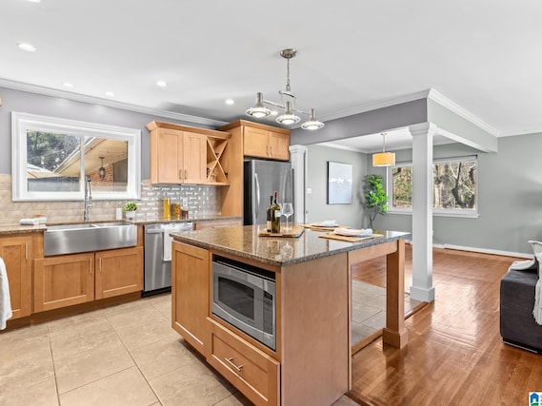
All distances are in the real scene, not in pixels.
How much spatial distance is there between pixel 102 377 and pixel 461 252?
22.5 feet

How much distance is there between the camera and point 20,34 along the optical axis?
7.33 feet

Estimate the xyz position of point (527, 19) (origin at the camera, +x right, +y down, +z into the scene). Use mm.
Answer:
(1789, -1286, 2161)

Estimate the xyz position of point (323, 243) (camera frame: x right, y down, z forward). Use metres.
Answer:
(0.33, 0.26, 1.90)

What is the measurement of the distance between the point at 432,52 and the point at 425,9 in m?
0.69

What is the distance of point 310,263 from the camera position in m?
1.63

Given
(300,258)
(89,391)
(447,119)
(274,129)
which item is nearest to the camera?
(300,258)

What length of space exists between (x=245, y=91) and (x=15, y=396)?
10.9ft

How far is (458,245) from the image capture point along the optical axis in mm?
6735

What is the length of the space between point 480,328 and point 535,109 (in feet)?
11.7

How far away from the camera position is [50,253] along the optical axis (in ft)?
9.43

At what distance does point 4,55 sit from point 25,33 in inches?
22.1

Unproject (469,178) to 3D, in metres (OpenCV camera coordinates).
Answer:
(4.26, -0.53, 6.61)

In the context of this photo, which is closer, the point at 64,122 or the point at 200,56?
the point at 200,56

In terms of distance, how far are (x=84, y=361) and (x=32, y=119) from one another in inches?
108

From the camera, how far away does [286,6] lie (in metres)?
1.97

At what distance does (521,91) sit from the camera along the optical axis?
3.69 m

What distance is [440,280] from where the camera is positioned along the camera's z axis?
447 centimetres

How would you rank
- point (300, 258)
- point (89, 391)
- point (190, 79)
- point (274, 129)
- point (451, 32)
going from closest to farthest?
point (300, 258) < point (89, 391) < point (451, 32) < point (190, 79) < point (274, 129)

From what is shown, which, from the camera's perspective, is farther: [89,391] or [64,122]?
[64,122]

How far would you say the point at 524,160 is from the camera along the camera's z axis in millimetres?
5866

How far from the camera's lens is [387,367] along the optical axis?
2.21 meters

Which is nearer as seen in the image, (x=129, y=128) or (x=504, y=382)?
(x=504, y=382)
